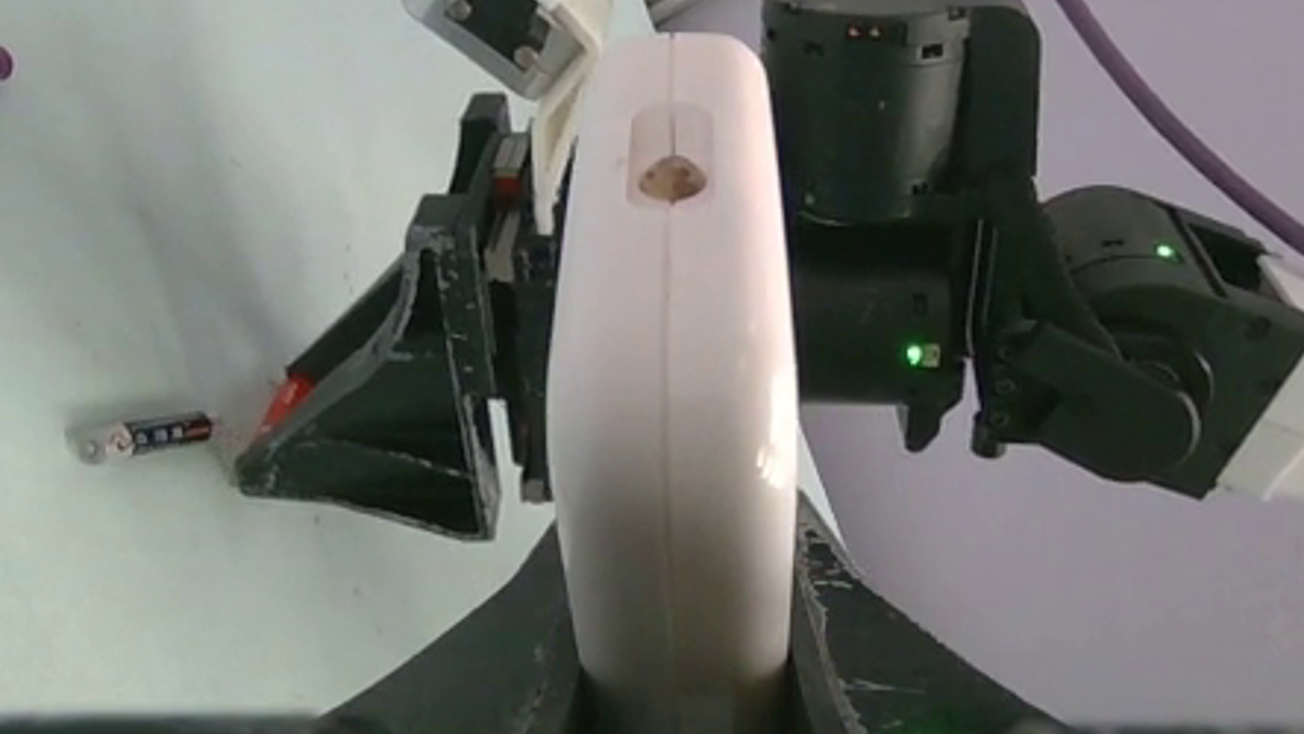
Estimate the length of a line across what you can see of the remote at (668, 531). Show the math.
Real size ≈ 1.6 cm
Endpoints: (559, 531), (794, 531)
Size in pixels = 794 - 559 = 235 px
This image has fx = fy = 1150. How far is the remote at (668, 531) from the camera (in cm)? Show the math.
Depth = focal length × real size / size in pixels = 1150 × 1.6 / 235 = 7.8 cm
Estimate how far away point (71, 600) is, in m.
0.283
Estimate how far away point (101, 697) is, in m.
0.279
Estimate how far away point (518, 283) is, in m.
0.293
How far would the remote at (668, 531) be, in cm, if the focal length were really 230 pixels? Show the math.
Depth = focal length × real size / size in pixels = 230 × 1.6 / 235 = 1.6 cm
